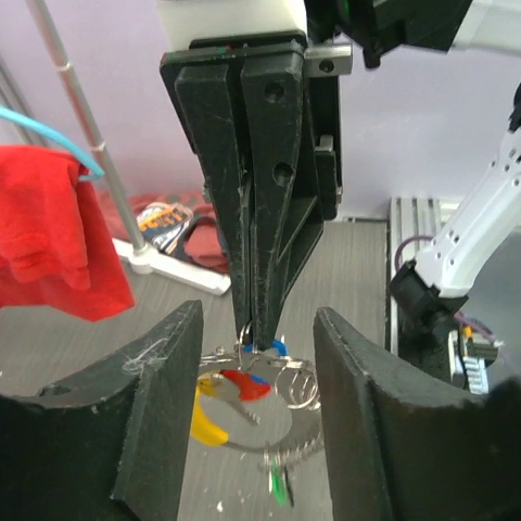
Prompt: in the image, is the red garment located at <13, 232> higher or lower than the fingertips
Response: higher

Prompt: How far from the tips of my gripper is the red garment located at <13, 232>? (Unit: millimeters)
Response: 362 millimeters

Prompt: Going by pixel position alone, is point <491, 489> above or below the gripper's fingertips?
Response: below

